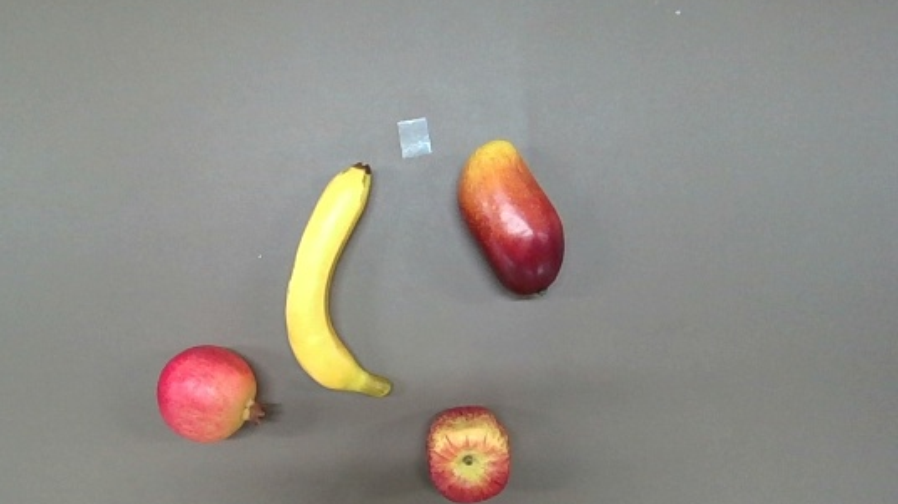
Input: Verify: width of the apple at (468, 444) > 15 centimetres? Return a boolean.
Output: false
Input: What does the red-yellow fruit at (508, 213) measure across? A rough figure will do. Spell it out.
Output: six centimetres
